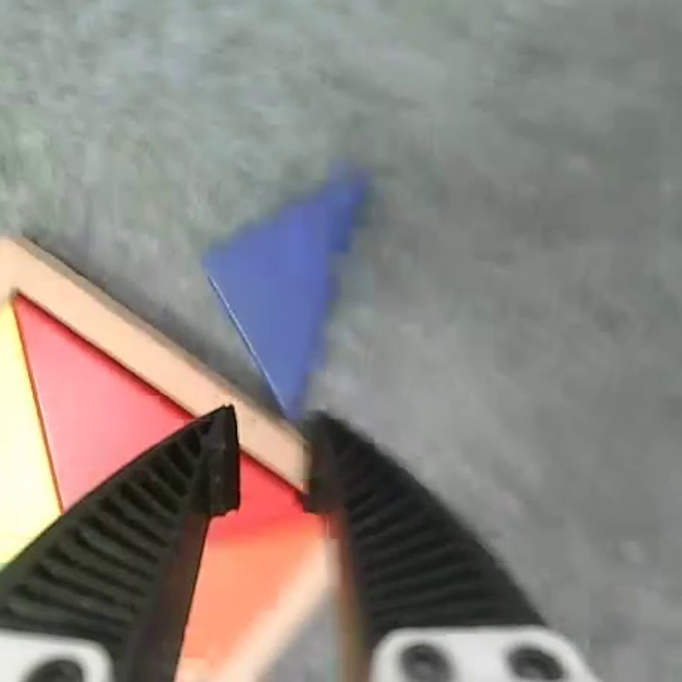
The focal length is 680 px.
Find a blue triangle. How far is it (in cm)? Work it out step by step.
Position in the image: (287, 272)
Edge pixels: (204, 262), (332, 296)
Size in the image = √((332 − 204)² + (296 − 262)²) = 132 px
True size ≈ 3.4 cm
Depth = focal length × true size ÷ size in the image = 680 × 3.4 ÷ 132 = 17.5 cm
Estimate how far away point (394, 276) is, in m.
0.18
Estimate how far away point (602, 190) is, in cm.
17.3
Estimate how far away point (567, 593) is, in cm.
19.8
